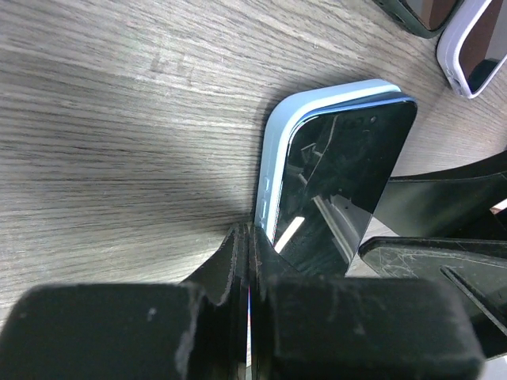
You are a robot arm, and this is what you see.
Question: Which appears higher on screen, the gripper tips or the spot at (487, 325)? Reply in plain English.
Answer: In the frame, the gripper tips appear higher than the spot at (487, 325).

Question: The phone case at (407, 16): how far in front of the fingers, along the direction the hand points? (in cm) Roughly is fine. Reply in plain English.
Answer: About 5 cm.

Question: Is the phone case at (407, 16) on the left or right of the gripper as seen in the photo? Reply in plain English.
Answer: I'd say right.

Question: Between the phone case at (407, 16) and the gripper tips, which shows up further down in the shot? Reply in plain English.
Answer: In the shot, the gripper tips appear further down.

